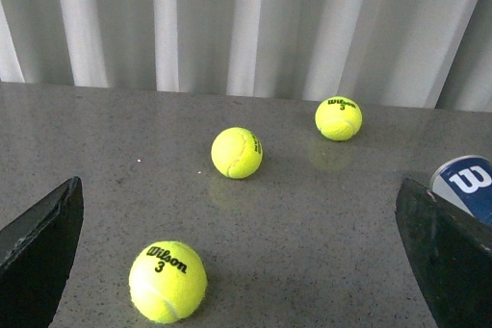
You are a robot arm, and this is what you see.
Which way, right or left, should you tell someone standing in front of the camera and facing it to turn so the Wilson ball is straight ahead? Right.
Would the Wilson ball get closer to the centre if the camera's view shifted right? No.
